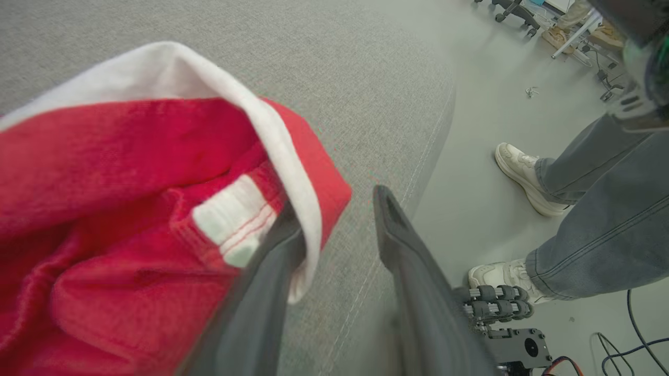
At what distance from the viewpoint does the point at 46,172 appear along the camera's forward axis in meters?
0.08

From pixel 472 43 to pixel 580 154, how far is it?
1.18 metres

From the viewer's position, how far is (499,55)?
149.8cm

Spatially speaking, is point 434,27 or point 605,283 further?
point 434,27

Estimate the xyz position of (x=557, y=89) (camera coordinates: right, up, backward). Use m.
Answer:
(1.335, 0.539, -1.463)

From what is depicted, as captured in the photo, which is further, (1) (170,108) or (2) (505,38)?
(2) (505,38)

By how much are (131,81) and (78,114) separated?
2.0 cm

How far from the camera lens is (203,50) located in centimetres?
19.4

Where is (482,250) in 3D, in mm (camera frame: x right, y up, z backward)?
(385, -183, -653)

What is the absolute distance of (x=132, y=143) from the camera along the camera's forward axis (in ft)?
0.30

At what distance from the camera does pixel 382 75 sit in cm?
27.2

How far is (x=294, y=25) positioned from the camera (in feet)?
0.86

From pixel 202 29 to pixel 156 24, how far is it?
3.3cm

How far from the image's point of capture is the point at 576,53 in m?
2.02

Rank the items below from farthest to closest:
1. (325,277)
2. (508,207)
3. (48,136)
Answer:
(508,207), (325,277), (48,136)

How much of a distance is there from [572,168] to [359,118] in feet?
2.38

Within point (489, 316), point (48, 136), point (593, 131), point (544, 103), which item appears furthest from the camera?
point (544, 103)

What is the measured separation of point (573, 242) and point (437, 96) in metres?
0.41

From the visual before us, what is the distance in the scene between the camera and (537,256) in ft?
1.73

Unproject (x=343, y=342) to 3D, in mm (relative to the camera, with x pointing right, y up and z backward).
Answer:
(6, -95, -147)

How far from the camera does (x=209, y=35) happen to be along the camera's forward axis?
0.679ft

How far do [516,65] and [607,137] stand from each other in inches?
47.04

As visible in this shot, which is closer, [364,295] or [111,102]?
[111,102]
